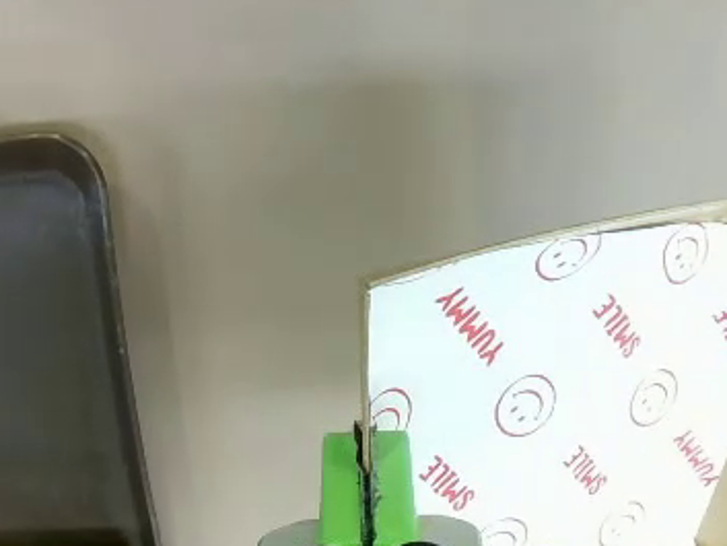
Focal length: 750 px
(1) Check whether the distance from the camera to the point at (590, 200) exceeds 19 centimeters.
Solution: yes
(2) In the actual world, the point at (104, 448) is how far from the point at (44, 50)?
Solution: approximately 21.5 centimeters
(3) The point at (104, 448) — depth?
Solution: approximately 38.8 centimeters
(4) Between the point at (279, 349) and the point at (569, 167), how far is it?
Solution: approximately 17.8 centimeters
